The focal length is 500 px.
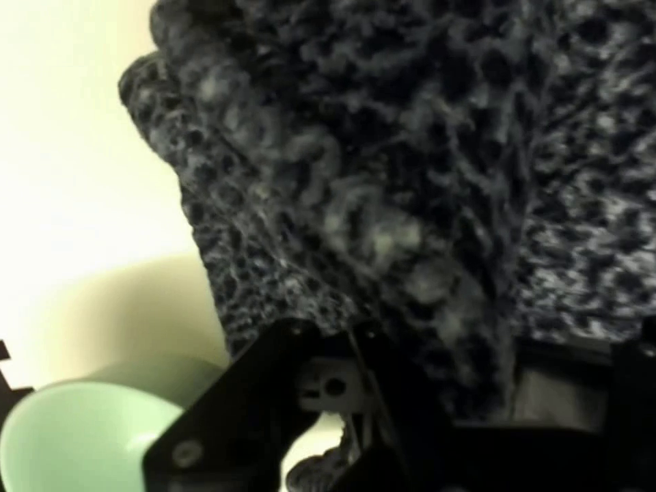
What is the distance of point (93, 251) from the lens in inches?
13.16

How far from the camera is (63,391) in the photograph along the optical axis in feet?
0.943

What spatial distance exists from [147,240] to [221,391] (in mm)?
238

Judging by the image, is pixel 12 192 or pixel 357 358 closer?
pixel 357 358

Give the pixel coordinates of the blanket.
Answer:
(406, 247)

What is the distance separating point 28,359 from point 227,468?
1.272ft

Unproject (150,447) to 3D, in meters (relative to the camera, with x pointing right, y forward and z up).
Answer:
(-0.031, 0.087, -0.035)

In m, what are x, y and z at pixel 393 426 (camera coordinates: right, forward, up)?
(0.011, 0.088, -0.032)

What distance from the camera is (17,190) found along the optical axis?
326mm

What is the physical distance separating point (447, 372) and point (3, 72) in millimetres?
312

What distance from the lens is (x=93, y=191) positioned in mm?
313

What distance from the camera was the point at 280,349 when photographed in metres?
0.115

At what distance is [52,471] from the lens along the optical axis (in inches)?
12.83

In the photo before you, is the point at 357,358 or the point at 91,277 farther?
the point at 91,277

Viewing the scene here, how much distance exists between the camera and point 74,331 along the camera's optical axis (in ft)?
1.220

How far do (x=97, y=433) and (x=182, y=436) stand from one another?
0.903ft

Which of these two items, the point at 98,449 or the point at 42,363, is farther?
the point at 42,363

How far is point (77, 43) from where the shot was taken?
0.273 meters
